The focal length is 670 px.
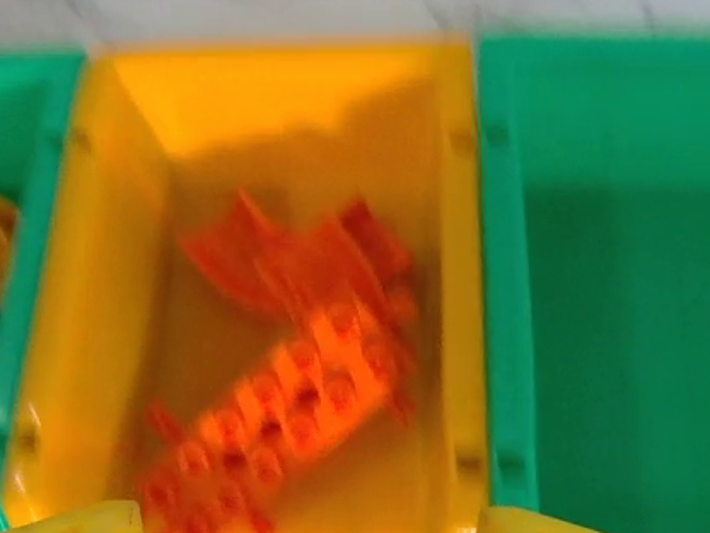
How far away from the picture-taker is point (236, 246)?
0.805 ft

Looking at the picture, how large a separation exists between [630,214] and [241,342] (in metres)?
0.15

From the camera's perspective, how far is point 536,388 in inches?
9.54

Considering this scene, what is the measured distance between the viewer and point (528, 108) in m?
0.22

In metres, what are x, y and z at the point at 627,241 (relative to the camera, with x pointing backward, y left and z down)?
(-0.259, -0.102, -0.009)

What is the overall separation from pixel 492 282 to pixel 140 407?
0.422ft

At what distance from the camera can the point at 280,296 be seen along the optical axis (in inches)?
8.85

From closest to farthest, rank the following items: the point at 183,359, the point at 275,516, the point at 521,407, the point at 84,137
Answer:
the point at 521,407
the point at 84,137
the point at 275,516
the point at 183,359

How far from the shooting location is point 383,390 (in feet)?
0.66

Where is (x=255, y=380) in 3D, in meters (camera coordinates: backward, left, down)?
(-0.207, 0.031, 0.035)

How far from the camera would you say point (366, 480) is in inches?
9.17

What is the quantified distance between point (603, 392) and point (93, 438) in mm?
172

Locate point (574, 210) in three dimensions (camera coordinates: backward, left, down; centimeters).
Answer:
(-26.4, -8.3, -2.1)

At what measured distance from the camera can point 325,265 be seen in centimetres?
21.7

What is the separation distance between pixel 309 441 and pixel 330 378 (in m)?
0.02

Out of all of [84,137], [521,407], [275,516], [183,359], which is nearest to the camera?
[521,407]

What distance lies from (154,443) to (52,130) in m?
0.11

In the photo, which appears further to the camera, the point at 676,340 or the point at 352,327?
the point at 676,340

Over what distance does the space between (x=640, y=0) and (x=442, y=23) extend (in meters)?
0.08

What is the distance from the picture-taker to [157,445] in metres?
0.23

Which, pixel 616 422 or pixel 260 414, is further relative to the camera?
pixel 616 422

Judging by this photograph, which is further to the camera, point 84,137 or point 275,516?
point 275,516

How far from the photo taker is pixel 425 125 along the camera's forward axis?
219mm
